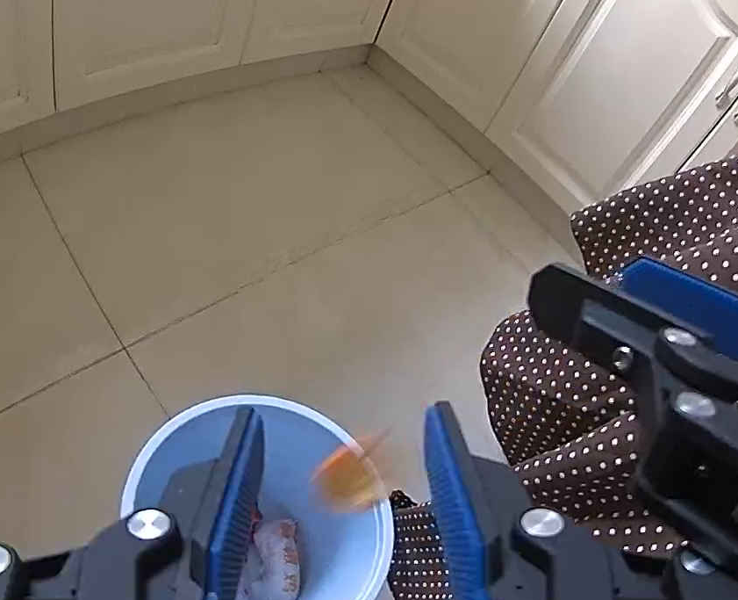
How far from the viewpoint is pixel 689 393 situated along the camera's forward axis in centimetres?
8.0

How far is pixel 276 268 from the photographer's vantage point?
932 millimetres

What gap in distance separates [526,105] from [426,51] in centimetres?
30.8

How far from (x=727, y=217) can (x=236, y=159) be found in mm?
904

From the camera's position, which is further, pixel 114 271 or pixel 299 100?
pixel 299 100

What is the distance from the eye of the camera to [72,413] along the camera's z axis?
66.7 cm

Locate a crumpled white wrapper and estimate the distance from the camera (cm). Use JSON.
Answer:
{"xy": [279, 562], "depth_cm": 61.1}

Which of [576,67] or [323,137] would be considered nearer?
[576,67]

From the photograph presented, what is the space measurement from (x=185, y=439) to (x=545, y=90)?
102.4cm

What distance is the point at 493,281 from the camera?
1.105 metres

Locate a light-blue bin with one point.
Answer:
[183,452]

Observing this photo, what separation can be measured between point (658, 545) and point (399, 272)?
31.60 inches

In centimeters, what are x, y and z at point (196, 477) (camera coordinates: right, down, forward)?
(-3.3, 3.4, 9.6)

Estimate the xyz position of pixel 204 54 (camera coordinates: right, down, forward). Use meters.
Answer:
(-0.338, -0.510, 1.008)

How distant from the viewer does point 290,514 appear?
64.1cm

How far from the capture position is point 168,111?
106.1 centimetres

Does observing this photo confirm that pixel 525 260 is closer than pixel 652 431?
No

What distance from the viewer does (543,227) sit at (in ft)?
4.132

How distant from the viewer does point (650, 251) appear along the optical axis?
45.3 centimetres
